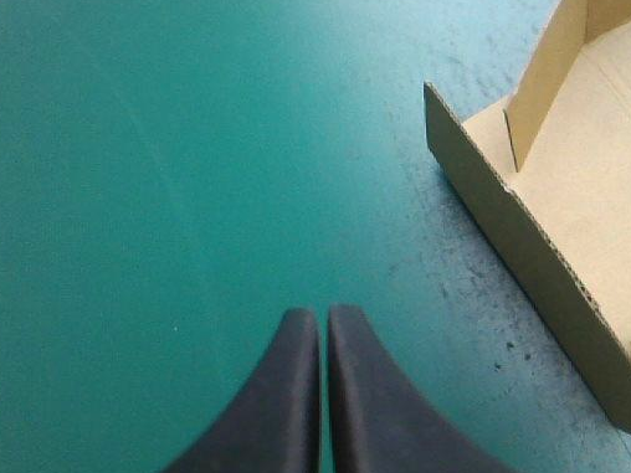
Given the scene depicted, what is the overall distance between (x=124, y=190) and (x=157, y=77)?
9.1 cm

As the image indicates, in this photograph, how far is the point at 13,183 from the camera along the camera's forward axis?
1.584 feet

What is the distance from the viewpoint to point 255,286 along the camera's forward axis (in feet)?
1.314

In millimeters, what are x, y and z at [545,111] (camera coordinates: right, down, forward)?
(137, -75, 363)

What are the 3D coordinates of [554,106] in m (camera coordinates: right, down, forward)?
(0.144, -0.079, 0.368)

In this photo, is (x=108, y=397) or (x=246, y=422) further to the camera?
(x=108, y=397)

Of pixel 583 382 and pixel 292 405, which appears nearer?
pixel 292 405

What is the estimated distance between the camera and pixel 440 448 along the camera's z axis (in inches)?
2.86

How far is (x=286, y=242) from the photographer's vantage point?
1.315ft

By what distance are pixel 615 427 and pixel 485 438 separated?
65 millimetres

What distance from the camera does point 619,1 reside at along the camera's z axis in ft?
1.144

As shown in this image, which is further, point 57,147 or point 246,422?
point 57,147

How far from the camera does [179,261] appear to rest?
42.2cm

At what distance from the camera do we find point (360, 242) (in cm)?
38.6

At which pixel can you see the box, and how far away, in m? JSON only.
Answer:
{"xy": [593, 224], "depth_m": 0.347}

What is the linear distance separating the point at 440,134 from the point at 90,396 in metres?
0.285

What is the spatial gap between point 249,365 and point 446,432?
32.3 cm

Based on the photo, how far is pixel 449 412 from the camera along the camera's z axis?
0.348m
